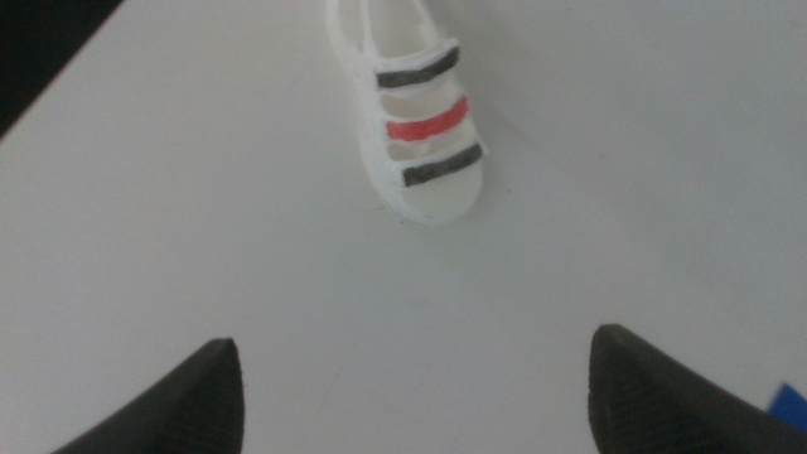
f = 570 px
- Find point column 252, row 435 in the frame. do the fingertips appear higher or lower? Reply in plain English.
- In the frame, the fingertips appear higher than point column 252, row 435.
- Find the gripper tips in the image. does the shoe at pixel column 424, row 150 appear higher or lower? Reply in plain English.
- In the image, the shoe at pixel column 424, row 150 appears higher than the gripper tips.
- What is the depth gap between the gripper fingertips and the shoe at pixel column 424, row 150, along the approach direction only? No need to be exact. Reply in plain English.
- Along where the gripper points, the separation between its tips and the shoe at pixel column 424, row 150 is 177 mm.
